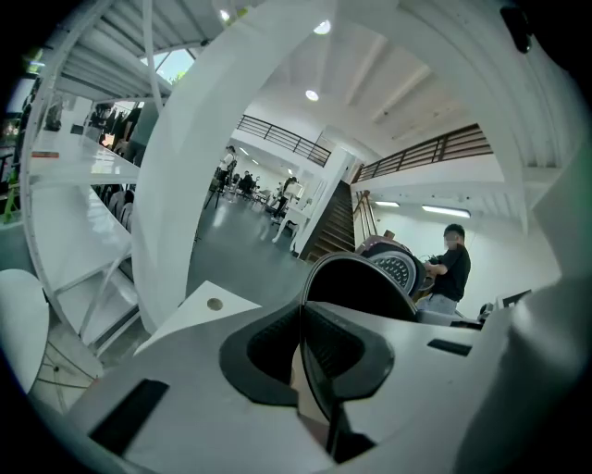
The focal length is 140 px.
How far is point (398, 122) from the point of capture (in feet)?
11.784

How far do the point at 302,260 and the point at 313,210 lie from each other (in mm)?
964

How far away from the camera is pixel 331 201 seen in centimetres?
228.3

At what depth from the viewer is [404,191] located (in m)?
2.873

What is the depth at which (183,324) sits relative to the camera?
0.974 ft

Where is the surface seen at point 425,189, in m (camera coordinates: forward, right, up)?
(2.176, 2.563, 0.927)

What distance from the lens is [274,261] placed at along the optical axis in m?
2.111

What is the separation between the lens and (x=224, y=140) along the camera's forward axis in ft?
1.645

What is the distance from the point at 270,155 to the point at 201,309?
5.879 meters

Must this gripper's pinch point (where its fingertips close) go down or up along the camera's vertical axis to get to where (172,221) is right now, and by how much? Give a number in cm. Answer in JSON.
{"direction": "up", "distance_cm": 10.7}

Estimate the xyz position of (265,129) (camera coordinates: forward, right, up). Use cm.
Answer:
(482.2, -139.6, 434.9)

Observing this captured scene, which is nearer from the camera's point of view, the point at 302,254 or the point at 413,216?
the point at 302,254

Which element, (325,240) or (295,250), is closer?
(295,250)

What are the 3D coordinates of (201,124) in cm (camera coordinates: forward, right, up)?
(34.9, -34.3, 38.8)

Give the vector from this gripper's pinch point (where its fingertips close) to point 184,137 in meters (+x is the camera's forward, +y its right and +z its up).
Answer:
(0.216, -0.388, 0.377)

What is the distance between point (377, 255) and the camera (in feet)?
1.001

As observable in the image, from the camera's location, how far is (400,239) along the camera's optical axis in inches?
132.92

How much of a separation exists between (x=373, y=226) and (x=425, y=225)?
4.547 feet

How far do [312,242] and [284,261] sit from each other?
59.9 cm

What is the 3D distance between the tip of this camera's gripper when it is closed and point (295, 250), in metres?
2.453

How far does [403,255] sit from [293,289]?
5.243 feet

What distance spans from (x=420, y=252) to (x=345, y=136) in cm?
519.4

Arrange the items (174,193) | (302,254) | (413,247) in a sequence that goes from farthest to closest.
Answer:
1. (413,247)
2. (302,254)
3. (174,193)

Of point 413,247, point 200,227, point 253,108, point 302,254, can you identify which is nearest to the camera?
point 200,227

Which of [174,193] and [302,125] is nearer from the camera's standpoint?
[174,193]

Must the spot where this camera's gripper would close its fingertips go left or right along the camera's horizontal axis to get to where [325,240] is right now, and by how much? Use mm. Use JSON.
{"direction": "right", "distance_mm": 576}

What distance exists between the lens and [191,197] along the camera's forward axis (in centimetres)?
50.2
